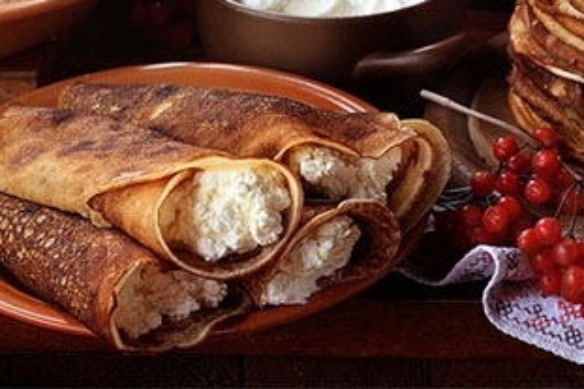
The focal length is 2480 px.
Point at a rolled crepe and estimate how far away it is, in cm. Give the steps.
Position in the image: (292, 138)
Edges: (70, 85), (449, 175)
Apparent size = √((449 - 70)² + (175 - 85)²) = 390 px
Actual size ≈ 17.2 cm
Depth = focal length · actual size / apparent size = 2480 · 17.2 / 390 = 109.4 cm
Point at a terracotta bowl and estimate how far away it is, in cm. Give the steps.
Position in the image: (337, 34)
Edges: (196, 19), (462, 27)
Apparent size = √((462 - 196)² + (27 - 19)²) = 266 px
Actual size ≈ 13.1 cm
Depth = focal length · actual size / apparent size = 2480 · 13.1 / 266 = 122.1 cm
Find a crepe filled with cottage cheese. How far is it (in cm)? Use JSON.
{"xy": [143, 186], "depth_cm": 103.1}
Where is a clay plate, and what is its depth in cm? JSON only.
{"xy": [32, 311], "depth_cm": 104.1}
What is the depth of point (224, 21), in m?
1.225
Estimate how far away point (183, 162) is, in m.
1.035
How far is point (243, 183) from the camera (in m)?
1.028
